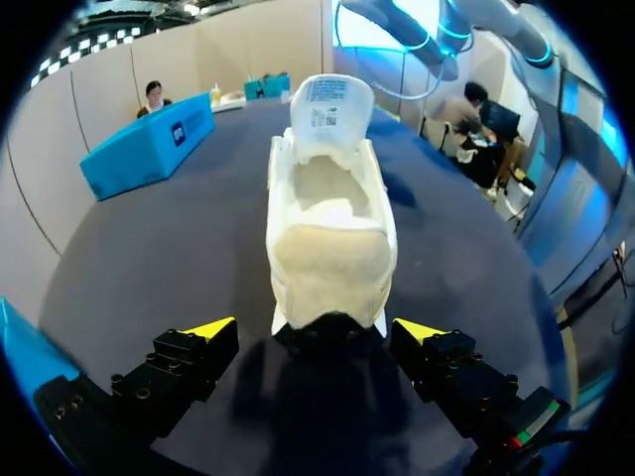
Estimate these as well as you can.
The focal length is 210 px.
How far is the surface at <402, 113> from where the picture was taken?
I'd say 172.2 cm.
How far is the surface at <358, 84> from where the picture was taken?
I'd say 13.8 cm.
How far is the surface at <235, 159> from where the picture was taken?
I'd say 38.7 cm.
